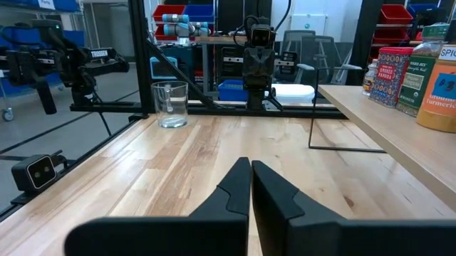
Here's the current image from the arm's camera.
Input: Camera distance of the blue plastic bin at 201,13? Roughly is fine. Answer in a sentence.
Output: That's 4675 mm.
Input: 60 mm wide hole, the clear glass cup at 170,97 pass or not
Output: No.
